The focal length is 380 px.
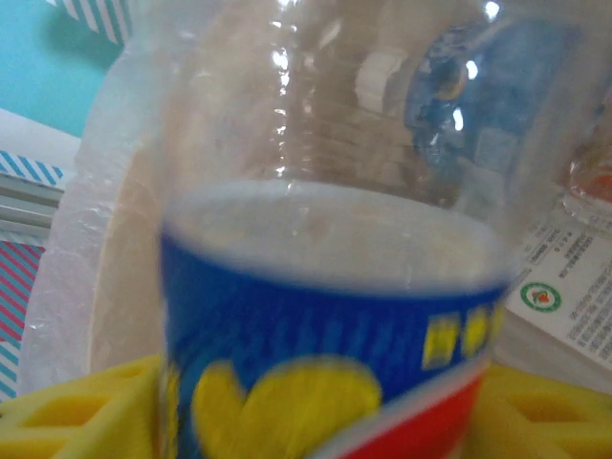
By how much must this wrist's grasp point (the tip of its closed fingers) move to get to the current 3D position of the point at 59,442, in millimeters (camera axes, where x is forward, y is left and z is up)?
(-37, 37, 4)

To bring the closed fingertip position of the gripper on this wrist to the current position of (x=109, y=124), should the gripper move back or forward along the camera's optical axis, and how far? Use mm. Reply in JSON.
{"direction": "forward", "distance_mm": 71}

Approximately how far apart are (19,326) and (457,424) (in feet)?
1.046

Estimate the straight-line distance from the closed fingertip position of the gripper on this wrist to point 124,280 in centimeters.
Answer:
9.9

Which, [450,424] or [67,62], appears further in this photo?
[67,62]

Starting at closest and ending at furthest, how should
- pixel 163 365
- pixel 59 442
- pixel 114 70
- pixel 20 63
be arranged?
1. pixel 59 442
2. pixel 163 365
3. pixel 114 70
4. pixel 20 63

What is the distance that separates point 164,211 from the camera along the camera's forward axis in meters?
0.172

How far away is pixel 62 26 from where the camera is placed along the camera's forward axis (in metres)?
0.232

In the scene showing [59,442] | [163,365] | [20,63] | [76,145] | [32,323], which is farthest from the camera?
[76,145]

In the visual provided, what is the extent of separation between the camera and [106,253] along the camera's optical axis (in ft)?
0.507

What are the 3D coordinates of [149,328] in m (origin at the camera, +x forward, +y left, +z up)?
(0.158, 0.064, -0.041)

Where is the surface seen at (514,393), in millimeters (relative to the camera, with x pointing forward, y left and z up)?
(69, -40, -30)

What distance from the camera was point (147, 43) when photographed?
16.3 centimetres

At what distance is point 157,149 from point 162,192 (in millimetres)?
19

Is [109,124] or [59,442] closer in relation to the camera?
[59,442]

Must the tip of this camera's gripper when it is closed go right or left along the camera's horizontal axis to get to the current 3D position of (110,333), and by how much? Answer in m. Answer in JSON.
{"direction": "left", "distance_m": 0.075}

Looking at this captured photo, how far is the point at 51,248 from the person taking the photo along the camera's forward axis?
6.01 inches

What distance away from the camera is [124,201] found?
16.0 cm

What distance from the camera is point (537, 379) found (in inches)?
2.89

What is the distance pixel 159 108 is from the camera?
6.34 inches

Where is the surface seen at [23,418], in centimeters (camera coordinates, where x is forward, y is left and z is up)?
(6.2, 4.6, -3.1)

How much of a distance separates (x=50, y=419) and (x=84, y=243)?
101 mm

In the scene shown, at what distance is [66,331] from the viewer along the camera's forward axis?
14.3cm

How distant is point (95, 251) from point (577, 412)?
161 millimetres

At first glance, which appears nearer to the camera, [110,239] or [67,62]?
[110,239]

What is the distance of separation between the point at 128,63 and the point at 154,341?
4.82 inches

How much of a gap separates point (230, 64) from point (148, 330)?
0.119m
